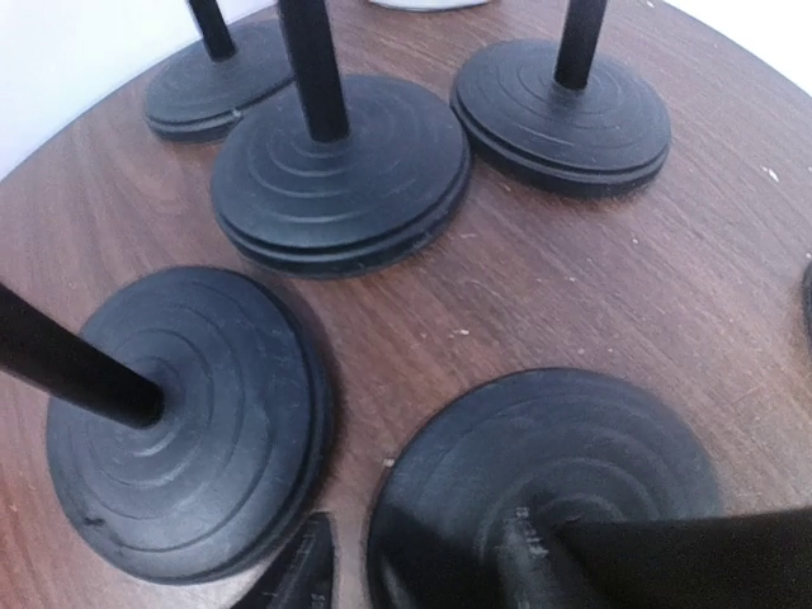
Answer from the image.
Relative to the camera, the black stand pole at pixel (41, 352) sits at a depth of 3 in.
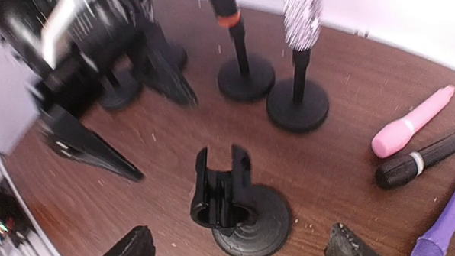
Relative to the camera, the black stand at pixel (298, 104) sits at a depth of 17 in.
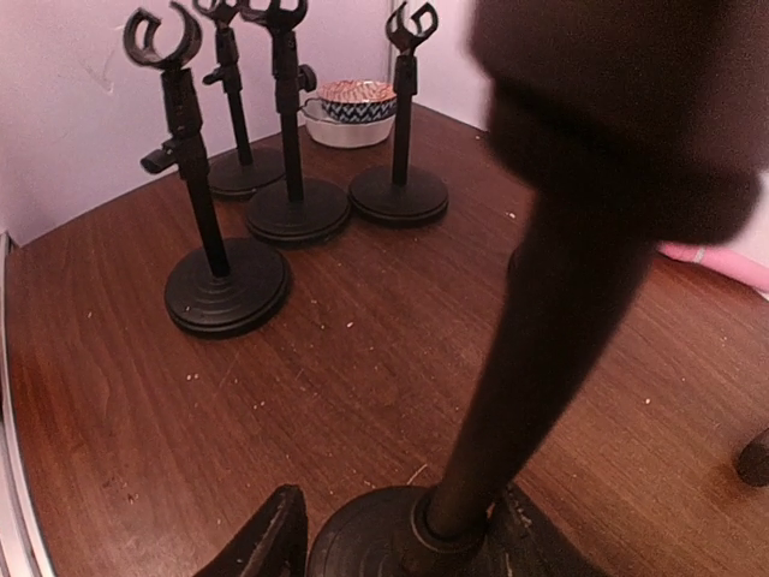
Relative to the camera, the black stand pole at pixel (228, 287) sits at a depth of 12 in.
